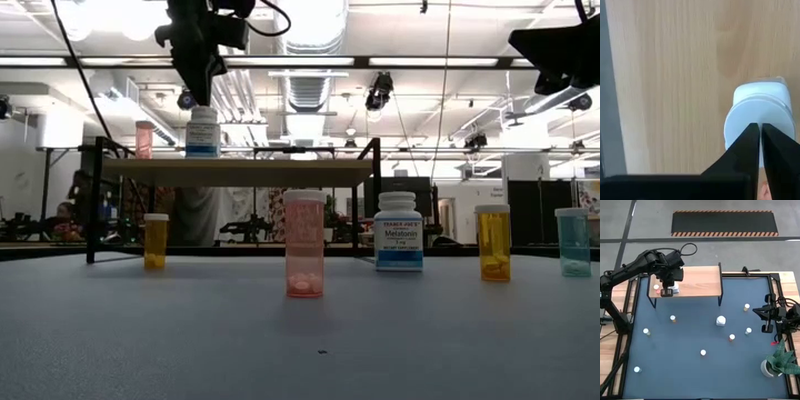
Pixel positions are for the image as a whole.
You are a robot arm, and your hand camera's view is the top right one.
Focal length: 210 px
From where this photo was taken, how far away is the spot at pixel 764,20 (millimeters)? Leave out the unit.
170
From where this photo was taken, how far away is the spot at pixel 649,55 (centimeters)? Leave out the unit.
22.0
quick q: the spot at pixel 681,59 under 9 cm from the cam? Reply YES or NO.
NO.
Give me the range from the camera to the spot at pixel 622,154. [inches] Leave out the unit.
62.8
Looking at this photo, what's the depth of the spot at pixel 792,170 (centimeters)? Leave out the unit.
5.6
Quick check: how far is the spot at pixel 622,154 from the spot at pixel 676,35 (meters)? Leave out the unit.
1.547
